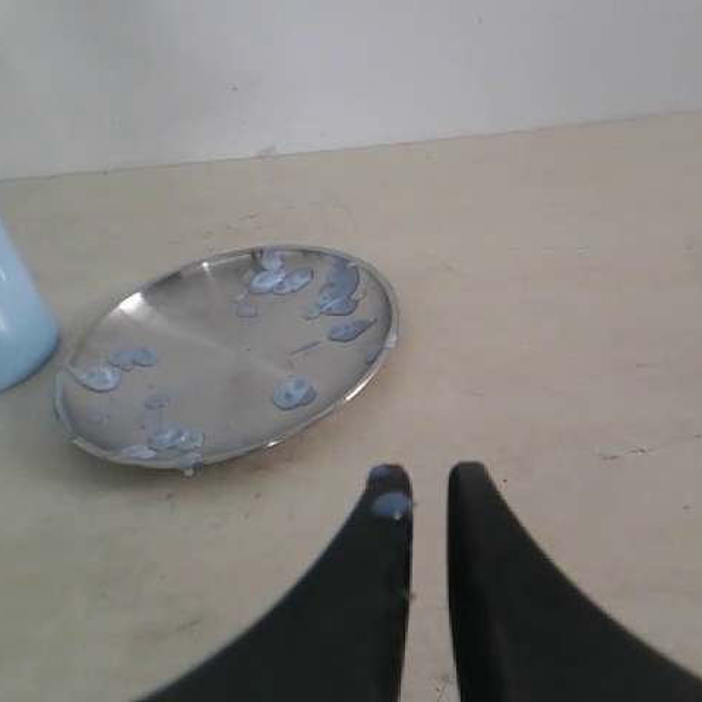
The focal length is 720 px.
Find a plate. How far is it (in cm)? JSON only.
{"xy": [204, 359], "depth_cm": 41.8}
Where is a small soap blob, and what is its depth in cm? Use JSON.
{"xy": [391, 506], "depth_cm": 10.0}
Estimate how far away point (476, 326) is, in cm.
41.6
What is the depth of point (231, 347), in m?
0.424
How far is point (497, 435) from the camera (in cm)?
34.3
